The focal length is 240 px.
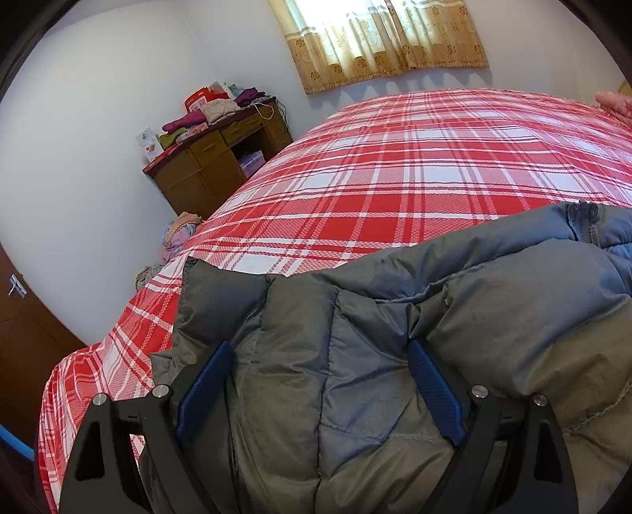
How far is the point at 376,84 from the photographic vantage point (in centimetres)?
143.2

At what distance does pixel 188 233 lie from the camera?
1.39m

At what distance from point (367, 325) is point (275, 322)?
3.9cm

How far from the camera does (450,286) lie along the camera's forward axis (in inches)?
3.63

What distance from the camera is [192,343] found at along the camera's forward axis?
100 mm

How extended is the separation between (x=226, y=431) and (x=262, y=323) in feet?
0.17

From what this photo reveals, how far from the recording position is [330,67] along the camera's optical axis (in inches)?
54.59

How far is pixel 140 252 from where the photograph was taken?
1.40 metres

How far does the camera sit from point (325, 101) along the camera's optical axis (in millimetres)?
1681

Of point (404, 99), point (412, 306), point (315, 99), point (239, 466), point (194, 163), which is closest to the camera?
point (239, 466)

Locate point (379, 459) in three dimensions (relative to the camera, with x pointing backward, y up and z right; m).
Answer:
(-0.063, -0.064, 0.021)

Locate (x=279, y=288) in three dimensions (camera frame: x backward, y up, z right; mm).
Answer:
(-115, -8, -18)

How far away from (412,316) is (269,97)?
2237mm

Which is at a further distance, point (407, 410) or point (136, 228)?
point (136, 228)

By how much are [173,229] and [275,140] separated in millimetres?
1091

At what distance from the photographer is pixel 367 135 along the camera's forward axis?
403mm

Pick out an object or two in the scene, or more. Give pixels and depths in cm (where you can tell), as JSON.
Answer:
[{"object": "brown door", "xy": [23, 324]}, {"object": "wooden desk", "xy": [221, 157], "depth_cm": 135.5}, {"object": "grey quilted puffer jacket", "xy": [395, 348], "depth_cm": 9.5}]

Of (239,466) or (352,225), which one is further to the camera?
(352,225)
